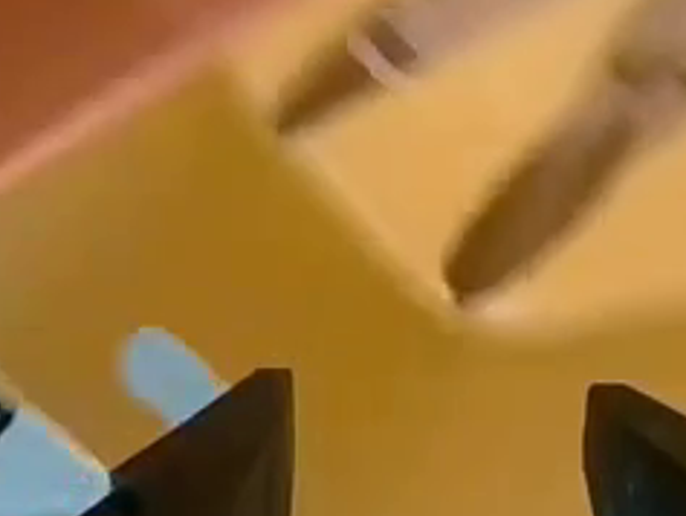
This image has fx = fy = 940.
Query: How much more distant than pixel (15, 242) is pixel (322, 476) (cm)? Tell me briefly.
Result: The range offset of pixel (322, 476) beyond pixel (15, 242) is 6.3 cm.
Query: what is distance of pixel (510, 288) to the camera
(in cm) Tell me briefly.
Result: Along the camera's viewing axis, pixel (510, 288) is 31.8 cm out.
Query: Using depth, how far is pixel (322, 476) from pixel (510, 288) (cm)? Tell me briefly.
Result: Pixel (322, 476) and pixel (510, 288) are 9.0 cm apart.
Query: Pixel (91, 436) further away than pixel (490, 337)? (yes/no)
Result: no
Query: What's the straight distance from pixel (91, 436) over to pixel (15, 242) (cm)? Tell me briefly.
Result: Measured point to point, pixel (91, 436) and pixel (15, 242) are 5.4 cm apart.
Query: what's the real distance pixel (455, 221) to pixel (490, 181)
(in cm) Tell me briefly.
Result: Taking depth into account, pixel (455, 221) and pixel (490, 181) are 2.2 cm apart.
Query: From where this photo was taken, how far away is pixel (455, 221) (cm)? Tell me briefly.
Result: From the lens, pixel (455, 221) is about 30.6 cm away.
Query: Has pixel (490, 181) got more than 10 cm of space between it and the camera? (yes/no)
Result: yes
